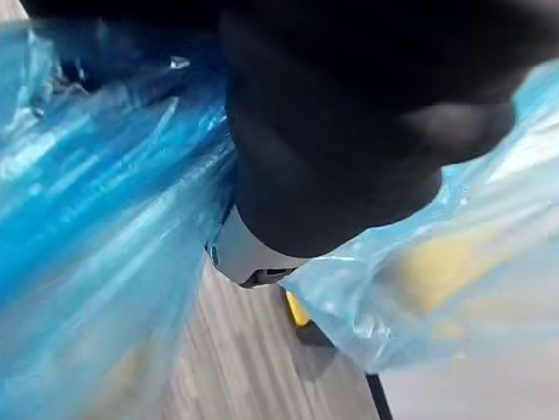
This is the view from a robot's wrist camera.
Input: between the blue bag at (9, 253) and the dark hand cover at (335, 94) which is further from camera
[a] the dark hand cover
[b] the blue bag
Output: b
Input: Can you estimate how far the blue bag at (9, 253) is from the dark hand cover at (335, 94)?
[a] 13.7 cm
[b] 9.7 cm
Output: b
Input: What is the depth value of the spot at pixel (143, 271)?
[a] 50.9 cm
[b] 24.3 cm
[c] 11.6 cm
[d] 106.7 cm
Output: c
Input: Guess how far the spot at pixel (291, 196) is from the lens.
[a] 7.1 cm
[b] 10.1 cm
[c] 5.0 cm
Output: a
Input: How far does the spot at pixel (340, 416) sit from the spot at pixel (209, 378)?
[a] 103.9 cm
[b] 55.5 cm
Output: b
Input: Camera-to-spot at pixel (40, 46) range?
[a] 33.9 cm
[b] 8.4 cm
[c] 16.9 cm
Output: b
